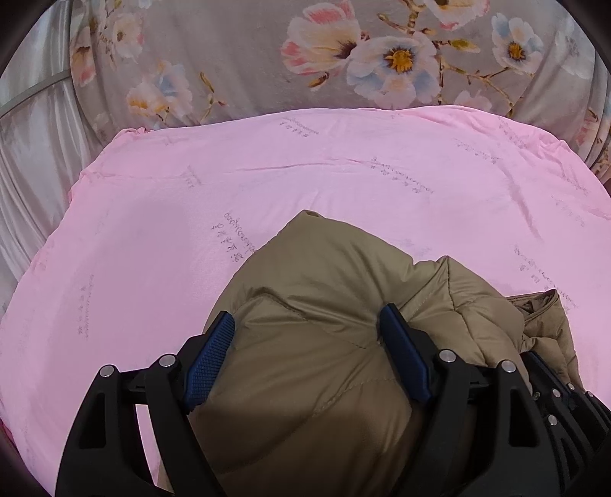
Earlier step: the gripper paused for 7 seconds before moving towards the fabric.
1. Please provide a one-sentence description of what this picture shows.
A black gripper with blue pads is positioned at a padded olive-tan garment lying on a pink sheet, with grey floral fabric in the background.
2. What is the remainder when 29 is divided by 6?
The remainder is 5.
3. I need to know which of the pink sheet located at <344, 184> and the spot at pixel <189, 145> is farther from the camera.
The spot at pixel <189, 145>.
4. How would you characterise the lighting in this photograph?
Bright and fairly even
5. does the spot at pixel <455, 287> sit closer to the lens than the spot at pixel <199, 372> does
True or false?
False.
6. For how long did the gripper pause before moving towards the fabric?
The gripper paused for 7 seconds.
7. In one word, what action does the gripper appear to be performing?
Grasping
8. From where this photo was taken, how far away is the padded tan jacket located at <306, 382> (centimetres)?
Approx. 8.8 cm.
